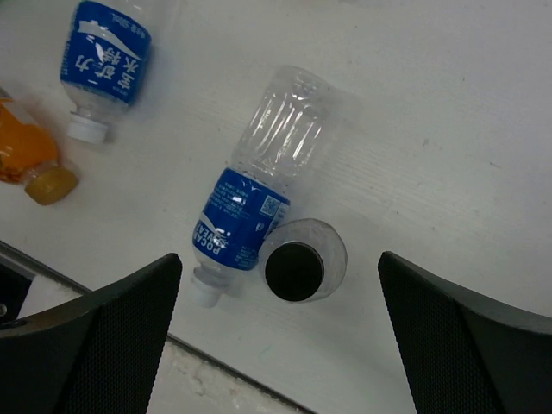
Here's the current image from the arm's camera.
Q: If we only count the gripper's forward direction, how far is the bottle at (282, 138) from the fingertips? Report lengths in cm.
A: 17.9
